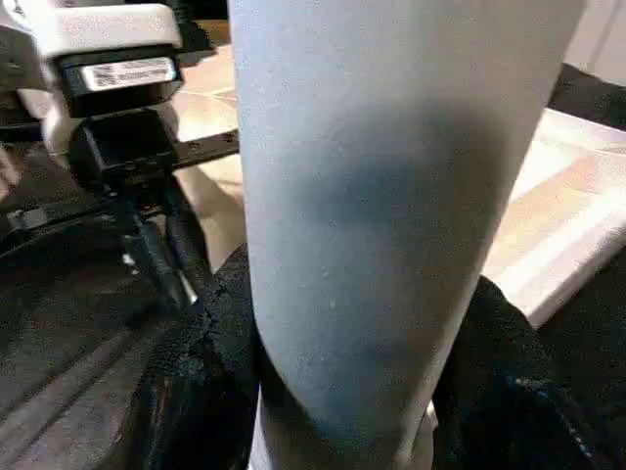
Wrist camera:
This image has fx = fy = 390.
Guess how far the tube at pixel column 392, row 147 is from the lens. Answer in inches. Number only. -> 1.8
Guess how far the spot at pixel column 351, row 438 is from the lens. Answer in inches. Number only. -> 2.8
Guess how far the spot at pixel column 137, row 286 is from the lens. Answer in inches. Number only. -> 9.1
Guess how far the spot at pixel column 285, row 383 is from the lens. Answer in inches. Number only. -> 2.7
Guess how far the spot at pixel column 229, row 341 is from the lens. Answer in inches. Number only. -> 2.6
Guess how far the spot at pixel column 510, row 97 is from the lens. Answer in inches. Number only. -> 1.7
